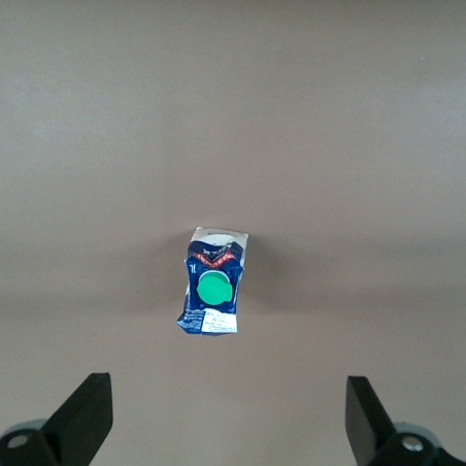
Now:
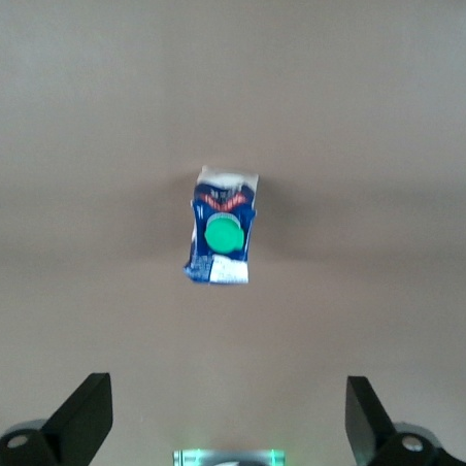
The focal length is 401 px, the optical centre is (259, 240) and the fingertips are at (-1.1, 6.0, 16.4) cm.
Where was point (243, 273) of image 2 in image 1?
[232, 324]
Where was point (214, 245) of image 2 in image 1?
[206, 299]
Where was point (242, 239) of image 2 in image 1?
[231, 293]
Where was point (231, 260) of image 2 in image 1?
[221, 312]
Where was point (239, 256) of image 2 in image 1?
[229, 308]
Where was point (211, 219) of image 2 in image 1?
[203, 274]
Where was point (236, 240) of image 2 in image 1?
[225, 294]
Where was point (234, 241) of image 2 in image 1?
[224, 295]
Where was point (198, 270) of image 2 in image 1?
[191, 322]
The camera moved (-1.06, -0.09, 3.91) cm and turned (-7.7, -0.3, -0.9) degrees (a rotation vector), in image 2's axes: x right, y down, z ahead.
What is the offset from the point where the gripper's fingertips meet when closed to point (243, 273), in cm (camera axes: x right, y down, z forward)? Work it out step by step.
Match in image 1: (232, 324)
Lens distortion: small
Without the rotation = (232, 324) rotated by (7.7, 0.3, 0.9) degrees = (234, 269)
Parallax in x = 234 - 243 = -9 px, too small to triangulate
Depth by eye: about 37.1 cm
Right of the camera = (x - centre x) * depth / focal length = (243 - 259) * 37.1 / 401 = -1.5 cm
Down from the camera = (y - centre y) * depth / focal length = (273 - 240) * 37.1 / 401 = 3.1 cm
From the fingertips = (right, down, depth) - fingertips = (-1.5, 3.1, 37.1) - (-1.1, 6.0, 16.4) = (-0.4, -2.9, 20.7) cm
Between the fingers? no
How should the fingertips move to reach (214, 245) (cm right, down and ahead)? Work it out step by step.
Match in image 1: (206, 299)
Lens distortion: small
Without the rotation = (206, 299) rotated by (7.7, 0.3, 0.9) degrees = (208, 244)
Parallax in x = 208 - 214 = -6 px, too small to triangulate
Depth by eye: about 36.2 cm
Right of the camera = (x - centre x) * depth / focal length = (214 - 259) * 36.2 / 401 = -4.1 cm
Down from the camera = (y - centre y) * depth / focal length = (245 - 240) * 36.2 / 401 = 0.5 cm
From the fingertips = (right, down, depth) - fingertips = (-4.1, 0.5, 36.2) - (-1.1, 6.0, 16.4) = (-3.0, -5.5, 19.8) cm
Between the fingers? no
